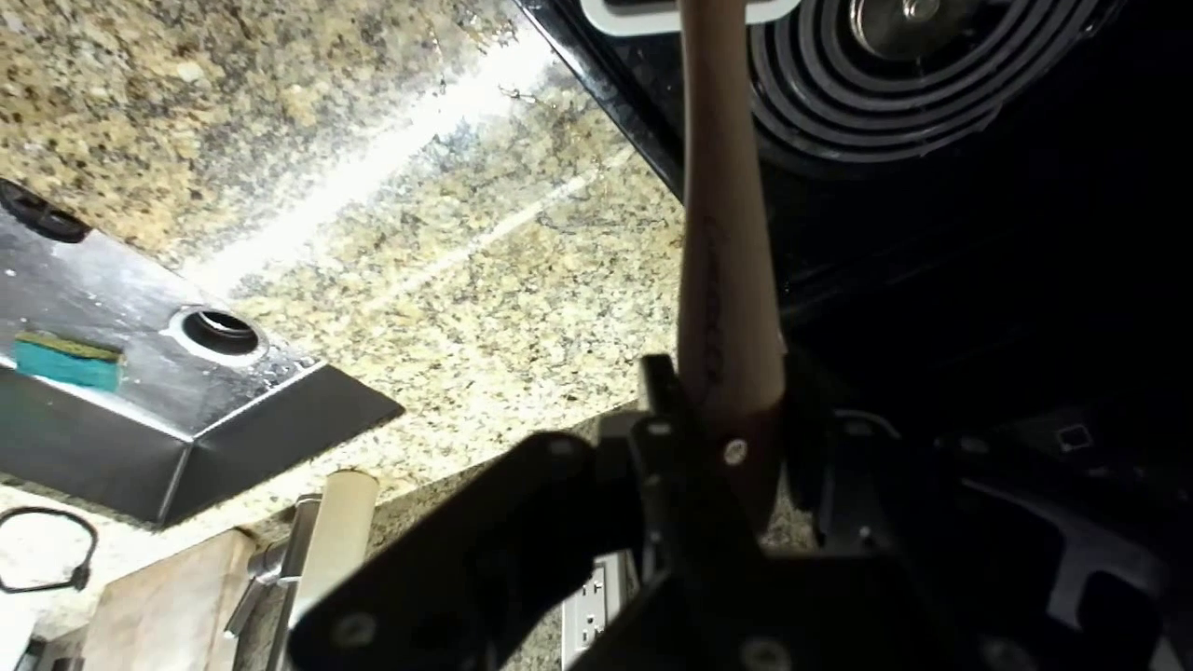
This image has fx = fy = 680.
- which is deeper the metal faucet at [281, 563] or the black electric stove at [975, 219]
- The metal faucet
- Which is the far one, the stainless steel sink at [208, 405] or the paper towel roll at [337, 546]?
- The stainless steel sink
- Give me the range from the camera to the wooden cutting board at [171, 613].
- About 0.934 metres
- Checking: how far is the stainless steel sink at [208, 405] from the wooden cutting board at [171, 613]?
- About 0.285 metres
